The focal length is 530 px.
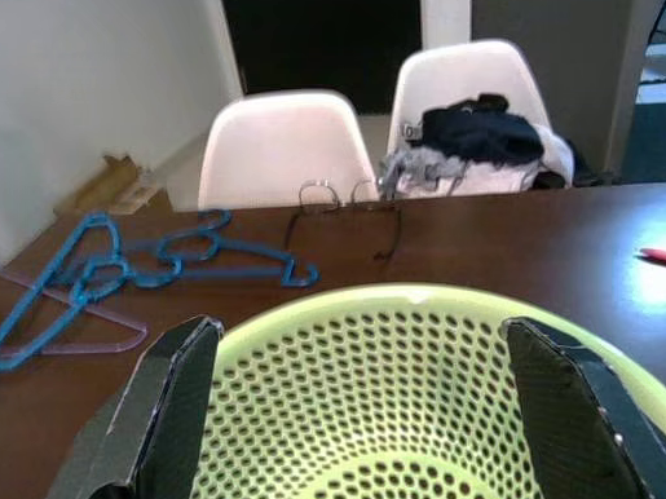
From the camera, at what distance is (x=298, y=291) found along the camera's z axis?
559 millimetres

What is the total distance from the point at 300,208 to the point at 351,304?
372mm

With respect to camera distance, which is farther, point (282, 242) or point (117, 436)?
point (282, 242)

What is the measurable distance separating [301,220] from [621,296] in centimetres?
38.0

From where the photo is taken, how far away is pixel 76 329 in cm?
56.6

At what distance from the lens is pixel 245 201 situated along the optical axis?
898mm

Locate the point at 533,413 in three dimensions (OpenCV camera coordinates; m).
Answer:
(0.038, 0.031, 0.100)

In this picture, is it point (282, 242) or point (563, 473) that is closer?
point (563, 473)

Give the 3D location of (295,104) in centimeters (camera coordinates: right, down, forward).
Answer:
(-6.3, -24.0, 88.2)

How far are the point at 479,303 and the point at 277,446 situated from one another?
16.3 cm

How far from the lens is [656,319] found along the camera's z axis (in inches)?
17.57

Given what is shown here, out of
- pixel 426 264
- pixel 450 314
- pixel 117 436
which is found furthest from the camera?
pixel 426 264

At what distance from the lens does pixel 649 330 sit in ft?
1.434

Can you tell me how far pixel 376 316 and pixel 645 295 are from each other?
10.56 inches

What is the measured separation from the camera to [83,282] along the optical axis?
0.638 meters

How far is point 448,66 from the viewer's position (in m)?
1.119

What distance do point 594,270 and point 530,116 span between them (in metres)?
0.672

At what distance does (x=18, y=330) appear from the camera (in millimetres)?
579

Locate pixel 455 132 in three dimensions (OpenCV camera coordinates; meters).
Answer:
(0.221, -0.212, 0.972)

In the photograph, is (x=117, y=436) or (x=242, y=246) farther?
(x=242, y=246)

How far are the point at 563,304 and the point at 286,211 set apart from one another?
38.3 centimetres

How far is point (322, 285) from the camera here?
562 mm

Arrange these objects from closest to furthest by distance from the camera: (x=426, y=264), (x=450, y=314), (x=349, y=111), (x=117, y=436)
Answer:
(x=117, y=436), (x=450, y=314), (x=426, y=264), (x=349, y=111)
